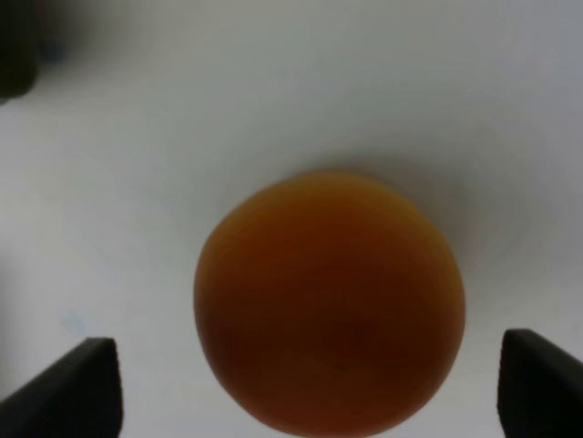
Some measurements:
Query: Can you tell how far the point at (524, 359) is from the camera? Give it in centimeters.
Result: 10.3 cm
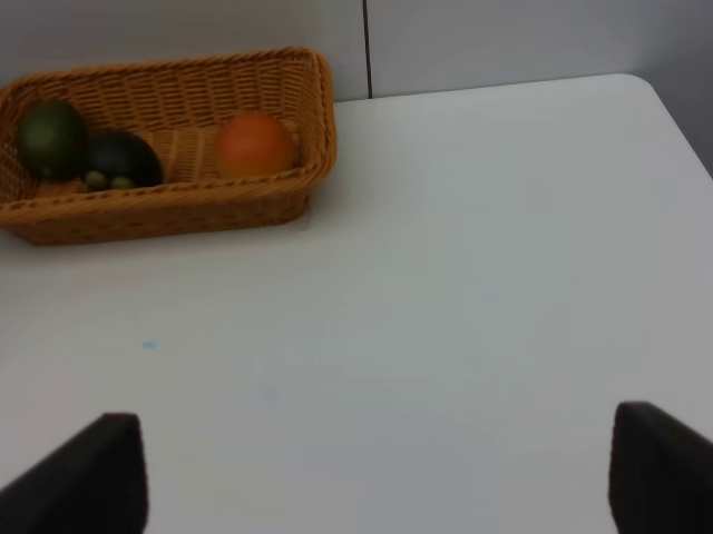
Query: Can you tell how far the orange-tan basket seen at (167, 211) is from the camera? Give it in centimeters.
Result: 51.4 cm
